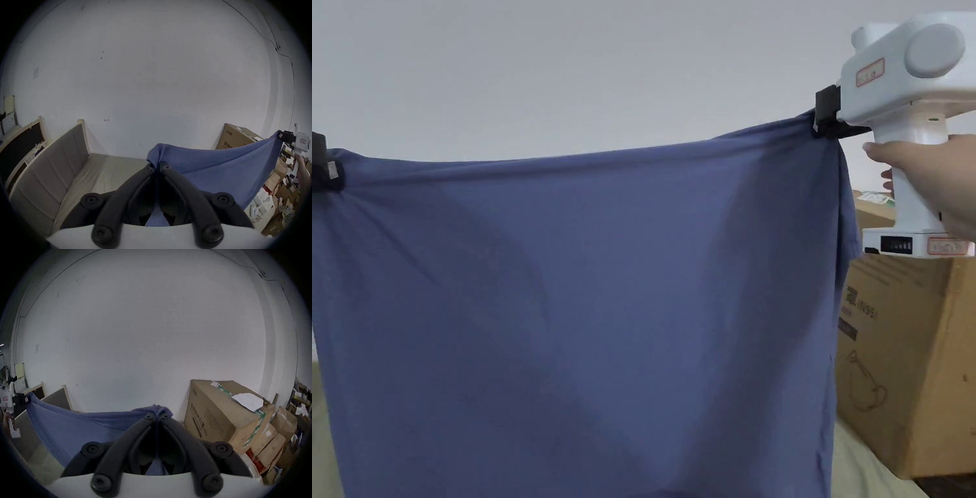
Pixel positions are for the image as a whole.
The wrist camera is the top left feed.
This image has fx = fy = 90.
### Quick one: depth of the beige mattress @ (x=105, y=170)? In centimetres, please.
Around 68.6 cm

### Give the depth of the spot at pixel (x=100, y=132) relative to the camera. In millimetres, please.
Around 783 mm

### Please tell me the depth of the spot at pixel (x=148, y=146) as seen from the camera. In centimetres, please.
Around 88.6 cm

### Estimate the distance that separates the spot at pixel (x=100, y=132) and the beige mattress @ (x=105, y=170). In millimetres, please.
Around 352 mm

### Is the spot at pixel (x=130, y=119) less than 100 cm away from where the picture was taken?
Yes

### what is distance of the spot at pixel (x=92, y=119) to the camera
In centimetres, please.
Around 72.6 cm

